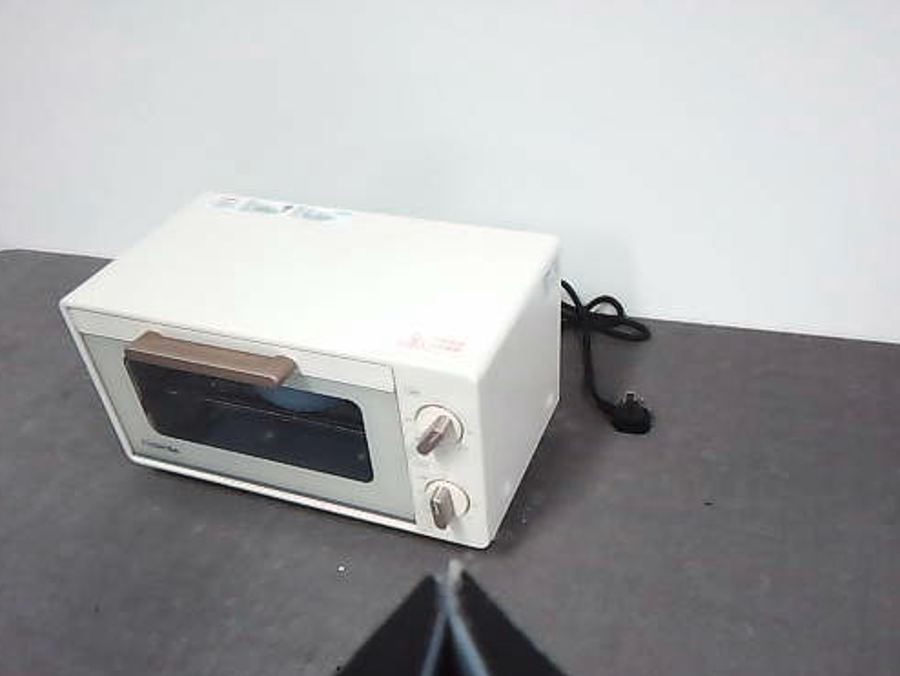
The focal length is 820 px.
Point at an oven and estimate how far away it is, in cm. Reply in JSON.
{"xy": [319, 363], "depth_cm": 59.4}
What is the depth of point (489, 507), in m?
0.641
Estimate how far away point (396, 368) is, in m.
0.567
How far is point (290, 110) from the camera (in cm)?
90.9
